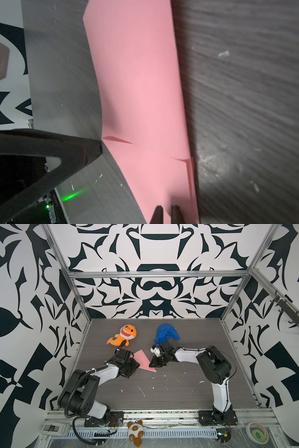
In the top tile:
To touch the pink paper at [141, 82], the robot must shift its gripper 1.4 centimeters left, 6.9 centimeters up and 2.5 centimeters forward.
